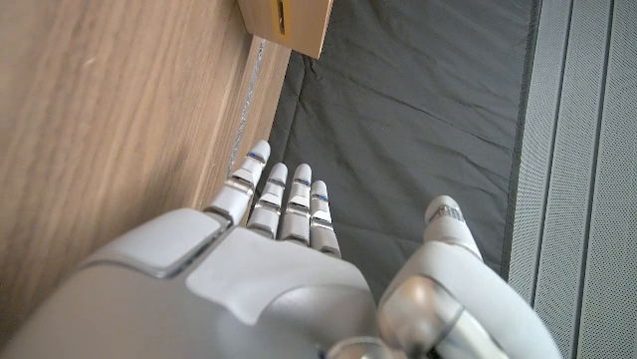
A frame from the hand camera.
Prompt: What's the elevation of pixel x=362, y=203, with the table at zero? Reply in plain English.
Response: It's 29.2 centimeters up.

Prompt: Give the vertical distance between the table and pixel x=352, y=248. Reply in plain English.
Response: It's 29.0 centimeters up.

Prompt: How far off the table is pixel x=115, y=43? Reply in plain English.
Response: It's 0.0 centimeters up.

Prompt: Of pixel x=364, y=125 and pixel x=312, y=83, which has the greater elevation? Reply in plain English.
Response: It's pixel x=364, y=125.

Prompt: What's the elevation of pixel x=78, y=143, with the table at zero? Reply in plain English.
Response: Its height is 0.0 centimeters.

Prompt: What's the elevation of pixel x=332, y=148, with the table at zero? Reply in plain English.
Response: Its height is 17.2 centimeters.

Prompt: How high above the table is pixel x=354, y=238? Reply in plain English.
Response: Its height is 29.1 centimeters.

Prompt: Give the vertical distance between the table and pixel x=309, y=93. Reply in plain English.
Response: It's 7.3 centimeters up.

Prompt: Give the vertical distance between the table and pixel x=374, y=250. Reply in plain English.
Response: It's 35.6 centimeters up.

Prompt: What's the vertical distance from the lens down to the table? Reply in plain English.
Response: It's 9.7 centimeters up.

